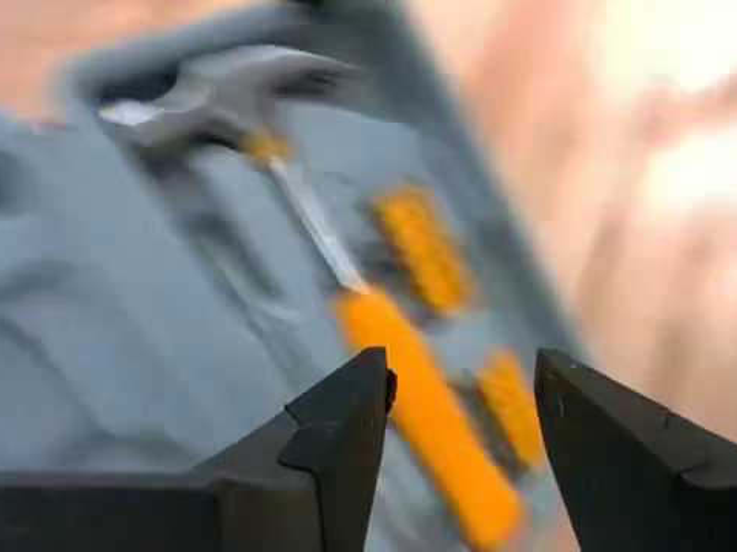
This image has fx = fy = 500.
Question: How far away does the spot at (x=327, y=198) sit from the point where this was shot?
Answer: I'd estimate 179 mm.

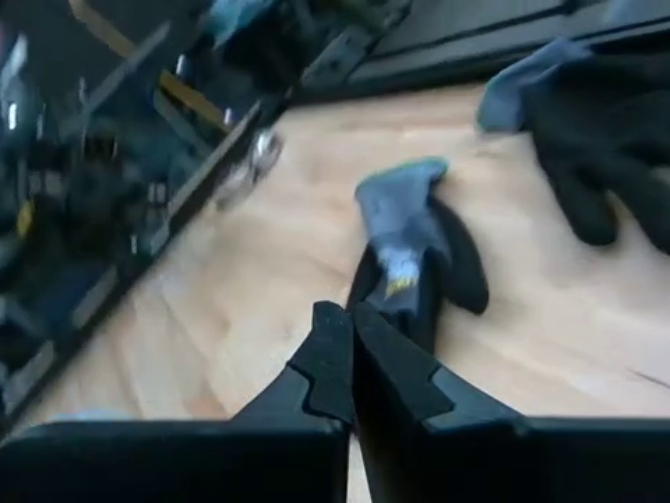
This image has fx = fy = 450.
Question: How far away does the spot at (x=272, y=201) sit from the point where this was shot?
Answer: I'd estimate 572 mm.

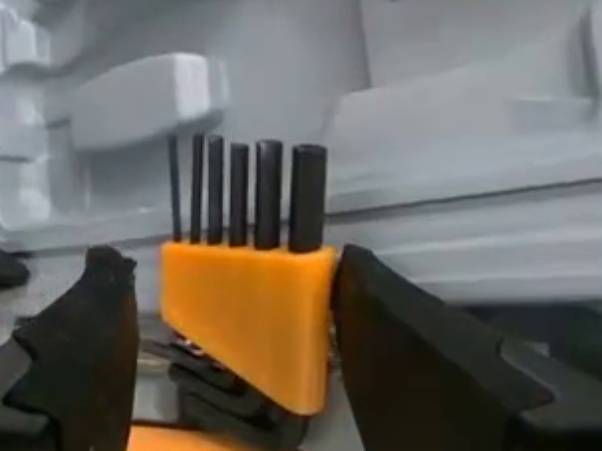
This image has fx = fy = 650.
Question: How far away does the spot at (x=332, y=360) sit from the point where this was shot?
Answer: I'd estimate 121 mm.

